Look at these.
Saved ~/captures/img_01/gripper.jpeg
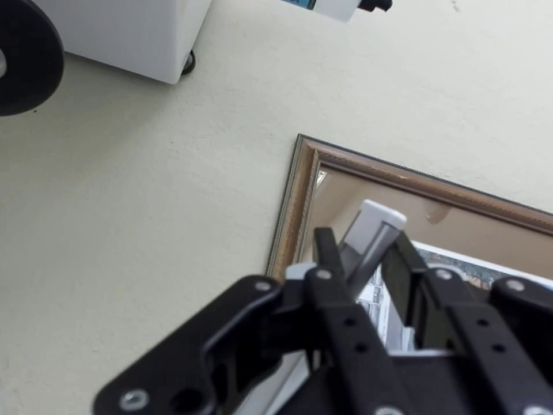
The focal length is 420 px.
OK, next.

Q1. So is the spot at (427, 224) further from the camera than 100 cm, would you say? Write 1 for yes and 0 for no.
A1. 0

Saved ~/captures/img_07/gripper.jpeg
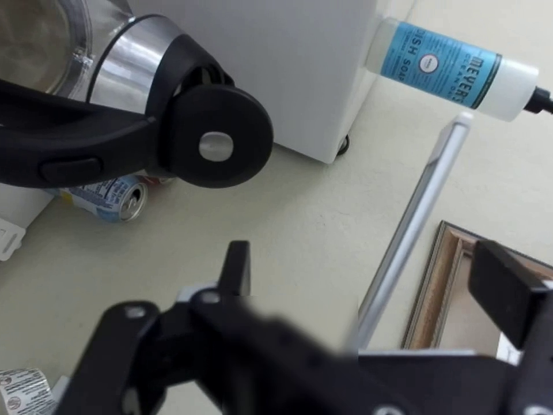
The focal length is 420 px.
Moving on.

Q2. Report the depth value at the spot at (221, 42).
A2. approx. 51.3 cm

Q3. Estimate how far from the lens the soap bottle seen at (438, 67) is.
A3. approx. 45.3 cm

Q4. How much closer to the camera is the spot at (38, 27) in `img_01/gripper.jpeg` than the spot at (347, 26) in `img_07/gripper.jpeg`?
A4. 16.0 cm

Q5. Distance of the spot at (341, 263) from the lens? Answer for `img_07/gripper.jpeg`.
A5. approx. 55.0 cm

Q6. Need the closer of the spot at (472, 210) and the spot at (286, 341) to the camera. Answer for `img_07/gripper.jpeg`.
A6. the spot at (286, 341)

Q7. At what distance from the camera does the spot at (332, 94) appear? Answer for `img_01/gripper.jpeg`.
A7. approx. 62.5 cm

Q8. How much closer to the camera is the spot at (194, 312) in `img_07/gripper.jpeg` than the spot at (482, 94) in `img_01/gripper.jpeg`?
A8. 59.0 cm

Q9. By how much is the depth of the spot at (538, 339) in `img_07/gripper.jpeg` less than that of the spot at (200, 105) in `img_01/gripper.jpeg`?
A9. 47.3 cm

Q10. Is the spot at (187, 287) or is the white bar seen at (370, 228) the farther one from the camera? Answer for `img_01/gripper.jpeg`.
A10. the spot at (187, 287)

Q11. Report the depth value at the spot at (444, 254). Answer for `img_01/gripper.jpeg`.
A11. approx. 56.6 cm

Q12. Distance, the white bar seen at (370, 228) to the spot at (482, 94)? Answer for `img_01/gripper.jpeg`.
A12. approx. 65.0 cm

